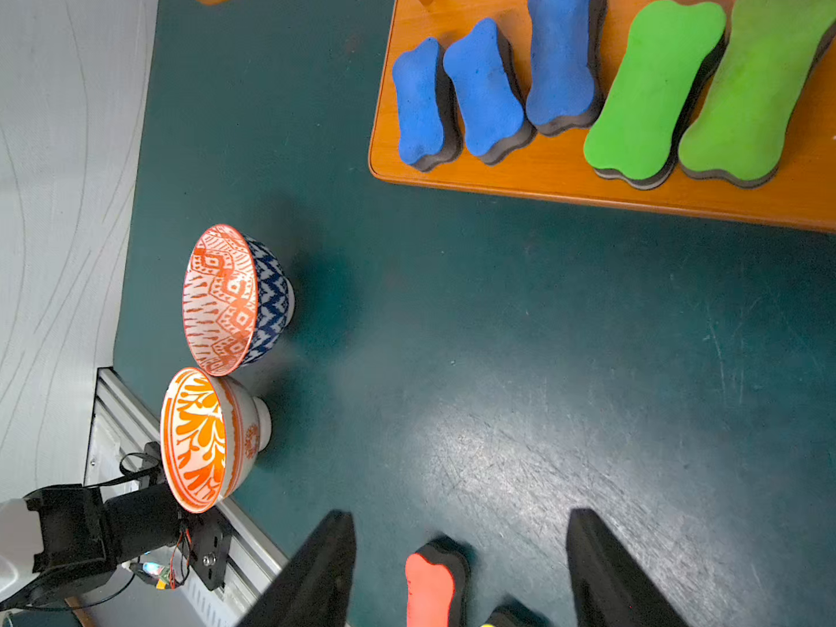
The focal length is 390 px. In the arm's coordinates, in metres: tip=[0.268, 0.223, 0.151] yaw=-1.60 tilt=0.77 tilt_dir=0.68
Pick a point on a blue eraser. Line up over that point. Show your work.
Blue eraser: pixel (478, 59)
Where the gripper would land: (593, 440)
Error right in the picture ≈ -0.050 m
Error up in the picture ≈ 0.204 m
Picture right, in the arm's axes = (cos(yaw), sin(yaw)) = (cos(-1.60), sin(-1.60)) = (-0.029, -1.000)
Picture up, in the arm's axes = (-sin(yaw), cos(yaw)) = (1.000, -0.029)
Move = error right * picture right + error up * picture up = -0.050 * (-0.029, -1.000) + 0.204 * (1.000, -0.029) = (0.205, 0.044) m
Target = tip + move = (0.268, 0.223) + (0.205, 0.044) = (0.473, 0.267) m
Length of the move = sqrt(0.205^2 + 0.044^2) = 0.210 m
Lined up to begin with (within 0.02 m)? 0.210 >= 0.02, so no
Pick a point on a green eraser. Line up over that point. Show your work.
Green eraser: pixel (782, 15)
Where the gripper would land: (593, 440)
Error right in the picture ≈ 0.083 m
Error up in the picture ≈ 0.167 m
Picture right, in the arm's axes = (cos(yaw), sin(yaw)) = (cos(-1.60), sin(-1.60)) = (-0.029, -1.000)
Picture up, in the arm's axes = (-sin(yaw), cos(yaw)) = (1.000, -0.029)
Move = error right * picture right + error up * picture up = 0.083 * (-0.029, -1.000) + 0.167 * (1.000, -0.029) = (0.165, -0.088) m
Target = tip + move = (0.268, 0.223) + (0.165, -0.088) = (0.433, 0.135) m
Length of the move = sqrt(0.165^2 + (-0.088)^2) = 0.187 m
Lined up to begin with (within 0.02 m)? 0.187 >= 0.02, so no
